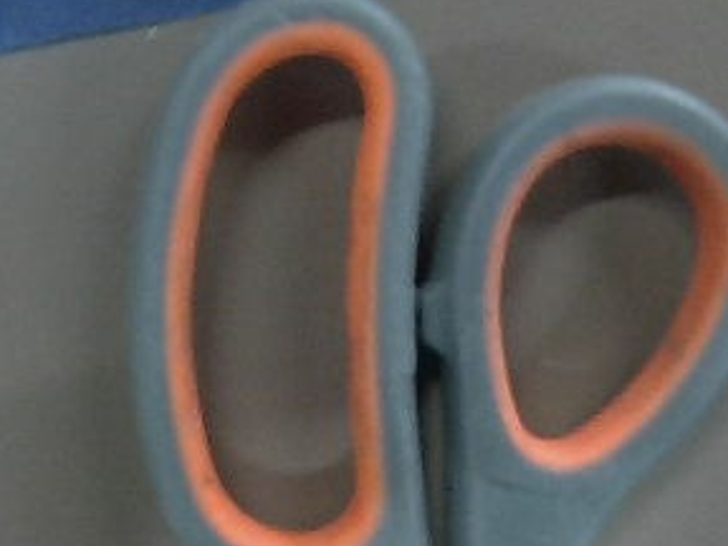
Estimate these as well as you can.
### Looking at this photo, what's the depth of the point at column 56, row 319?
14.6 centimeters

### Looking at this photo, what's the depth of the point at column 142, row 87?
14.6 centimeters

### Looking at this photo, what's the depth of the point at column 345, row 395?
15.1 centimeters

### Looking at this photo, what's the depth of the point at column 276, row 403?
15.0 centimeters

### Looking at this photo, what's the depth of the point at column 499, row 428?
14.7 centimeters

